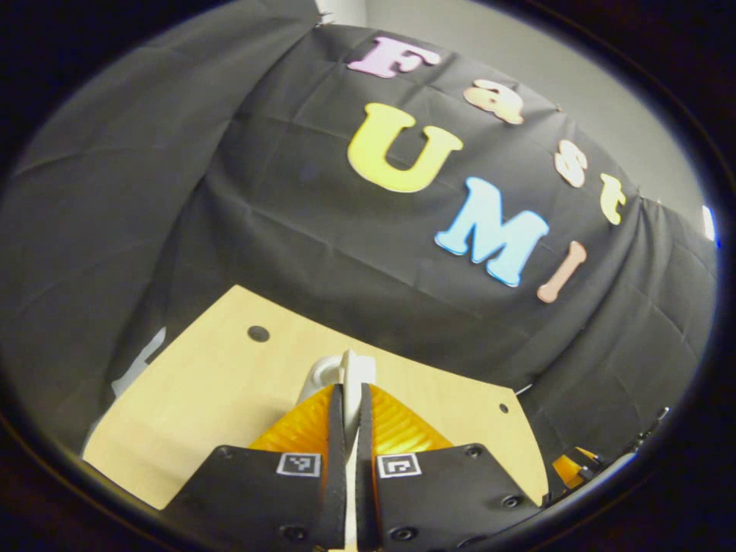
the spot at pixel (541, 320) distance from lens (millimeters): 908
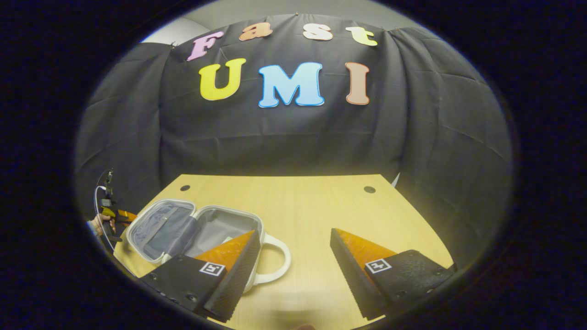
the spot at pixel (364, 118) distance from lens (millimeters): 712
